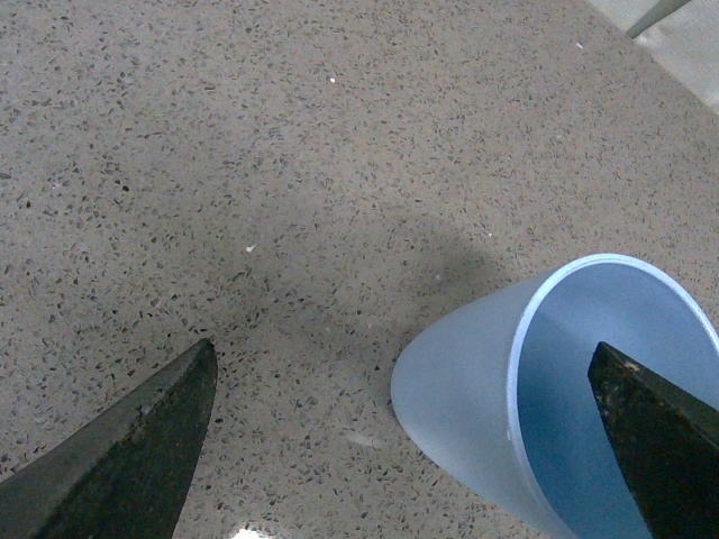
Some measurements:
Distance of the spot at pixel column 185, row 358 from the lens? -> It's 0.091 m away.
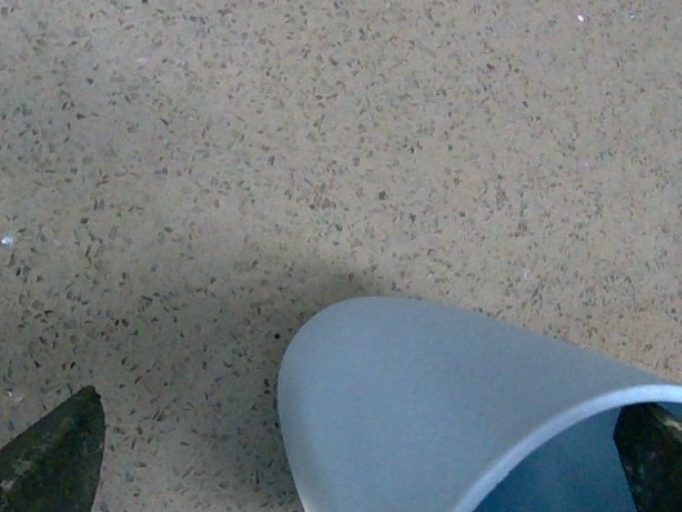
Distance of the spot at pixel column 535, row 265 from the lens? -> It's 0.252 m away.
